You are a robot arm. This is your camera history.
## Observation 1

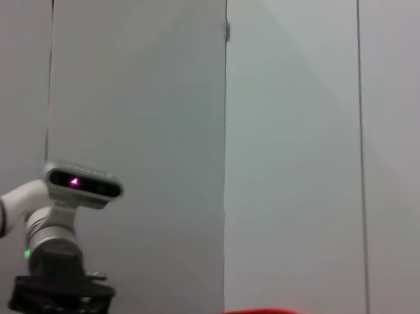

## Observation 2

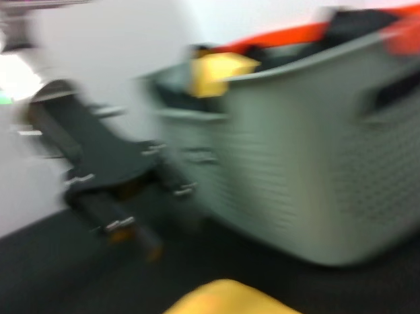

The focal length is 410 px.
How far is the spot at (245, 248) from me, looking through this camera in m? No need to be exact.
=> 0.48
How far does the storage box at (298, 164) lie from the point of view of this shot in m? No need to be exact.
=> 0.36
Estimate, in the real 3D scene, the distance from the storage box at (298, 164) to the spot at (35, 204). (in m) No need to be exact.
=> 0.52
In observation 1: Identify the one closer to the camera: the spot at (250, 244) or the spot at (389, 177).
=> spot at (389, 177)
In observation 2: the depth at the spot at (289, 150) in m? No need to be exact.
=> 0.36
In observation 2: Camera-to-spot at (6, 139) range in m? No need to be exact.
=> 0.68
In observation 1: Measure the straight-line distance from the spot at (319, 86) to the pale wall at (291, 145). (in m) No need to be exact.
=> 0.12
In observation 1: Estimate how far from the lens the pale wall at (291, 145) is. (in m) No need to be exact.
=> 0.80
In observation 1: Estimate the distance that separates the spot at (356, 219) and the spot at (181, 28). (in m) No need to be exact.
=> 0.59
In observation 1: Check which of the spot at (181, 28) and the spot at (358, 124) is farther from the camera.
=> spot at (181, 28)
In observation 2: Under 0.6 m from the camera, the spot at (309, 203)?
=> Yes.
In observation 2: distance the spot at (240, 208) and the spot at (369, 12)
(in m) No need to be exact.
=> 0.25
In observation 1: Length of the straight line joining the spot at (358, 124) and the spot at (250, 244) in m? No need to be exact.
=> 0.36
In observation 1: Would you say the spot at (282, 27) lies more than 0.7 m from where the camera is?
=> Yes.
